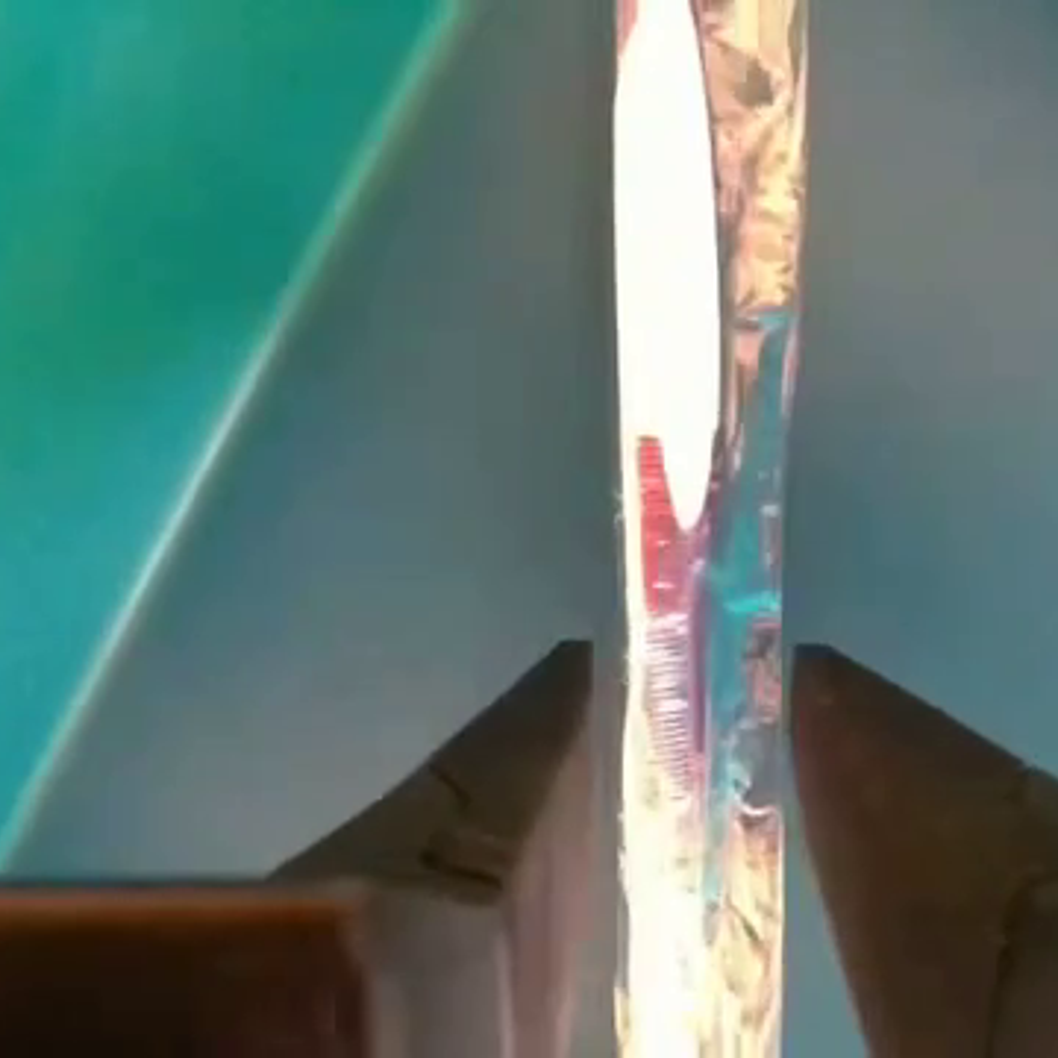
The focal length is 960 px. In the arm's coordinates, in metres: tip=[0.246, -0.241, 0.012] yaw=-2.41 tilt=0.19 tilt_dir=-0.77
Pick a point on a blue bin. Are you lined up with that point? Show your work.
Blue bin: at (207, 442)
Going straight down, the gripper lands at: (701, 666)
Gap right in the picture ≈ -0.065 m
Gap up in the picture ≈ 0.026 m
Picture right, in the arm's axes = (cos(yaw), sin(yaw)) = (cos(-2.41), sin(-2.41)) = (-0.744, -0.668)
Picture up, in the arm's axes = (-sin(yaw), cos(yaw)) = (0.668, -0.744)
Move = gap right × picture right + gap up × picture up = -0.065 × (-0.744, -0.668) + 0.026 × (0.668, -0.744) = (0.066, 0.024) m
New position = tip + move = (0.246, -0.241) + (0.066, 0.024) = (0.312, -0.217) m
Length of the move = √(0.066² + 0.024²) = 0.070 m
Lined up (within 0.02 m)? 0.070 ≥ 0.02, so no
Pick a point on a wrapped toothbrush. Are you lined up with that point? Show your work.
Wrapped toothbrush: at (686, 771)
Going straight down, the gripper lands at: (701, 666)
Gap right in the picture ≈ -0.001 m
Gap up in the picture ≈ -0.014 m
Picture right, in the arm's axes = (cos(yaw), sin(yaw)) = (cos(-2.41), sin(-2.41)) = (-0.744, -0.668)
Picture up, in the arm's axes = (-sin(yaw), cos(yaw)) = (0.668, -0.744)
Move = gap right × picture right + gap up × picture up = -0.001 × (-0.744, -0.668) + (-0.014) × (0.668, -0.744) = (-0.009, 0.011) m
New position = tip + move = (0.246, -0.241) + (-0.009, 0.011) = (0.237, -0.230) m
Length of the move = √((-0.009)² + 0.011²) = 0.014 m
Lined up (within 0.02 m)? 0.014 < 0.02, so yes
